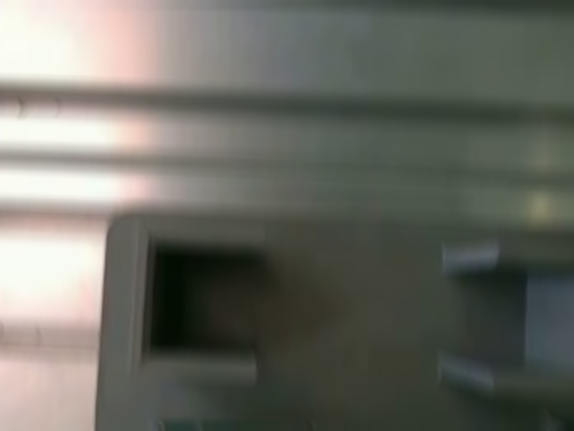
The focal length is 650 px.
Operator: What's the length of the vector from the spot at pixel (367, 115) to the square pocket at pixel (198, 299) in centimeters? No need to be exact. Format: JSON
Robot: {"value_cm": 8}
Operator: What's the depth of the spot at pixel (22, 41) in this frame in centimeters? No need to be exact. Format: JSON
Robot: {"value_cm": 21}
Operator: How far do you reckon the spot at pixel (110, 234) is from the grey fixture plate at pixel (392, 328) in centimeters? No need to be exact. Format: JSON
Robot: {"value_cm": 10}
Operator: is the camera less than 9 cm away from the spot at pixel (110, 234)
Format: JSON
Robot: {"value": false}
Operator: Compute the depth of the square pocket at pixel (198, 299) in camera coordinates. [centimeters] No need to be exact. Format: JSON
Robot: {"value_cm": 20}
